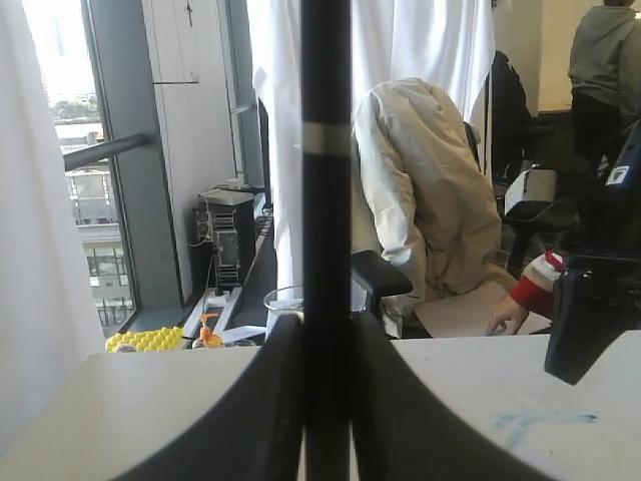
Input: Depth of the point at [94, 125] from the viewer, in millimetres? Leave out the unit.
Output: 2211
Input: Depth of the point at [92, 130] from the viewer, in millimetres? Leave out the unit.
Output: 2219
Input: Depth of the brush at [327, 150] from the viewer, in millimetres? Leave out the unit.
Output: 93
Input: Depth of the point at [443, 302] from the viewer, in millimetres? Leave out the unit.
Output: 1466
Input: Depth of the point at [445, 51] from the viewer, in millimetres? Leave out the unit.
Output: 2064
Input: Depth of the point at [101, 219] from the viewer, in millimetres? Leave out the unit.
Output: 2444
